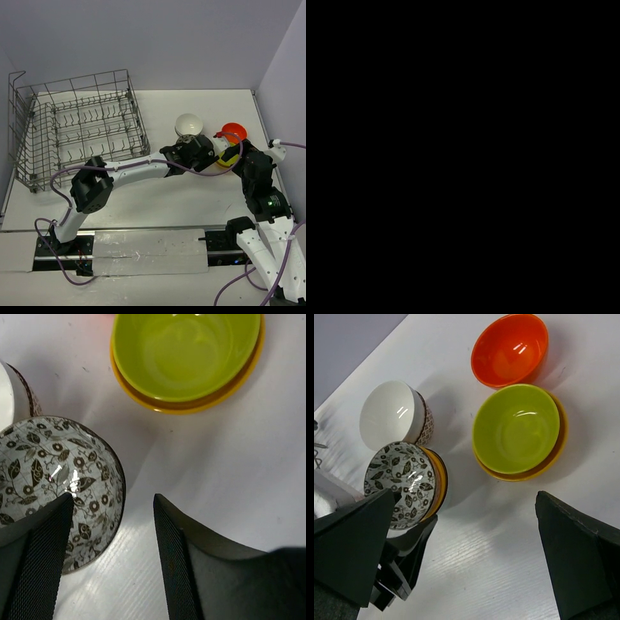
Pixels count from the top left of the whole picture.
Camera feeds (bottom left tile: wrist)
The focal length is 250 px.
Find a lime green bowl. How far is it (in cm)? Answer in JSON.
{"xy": [187, 349], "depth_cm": 23.4}
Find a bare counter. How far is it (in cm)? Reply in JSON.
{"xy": [250, 505], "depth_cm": 23.2}
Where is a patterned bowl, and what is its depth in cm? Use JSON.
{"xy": [46, 476], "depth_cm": 22.9}
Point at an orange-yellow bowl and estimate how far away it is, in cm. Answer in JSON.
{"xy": [199, 403], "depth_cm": 19.9}
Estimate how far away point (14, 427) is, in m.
0.18
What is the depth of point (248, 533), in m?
0.23
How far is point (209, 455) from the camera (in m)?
0.24
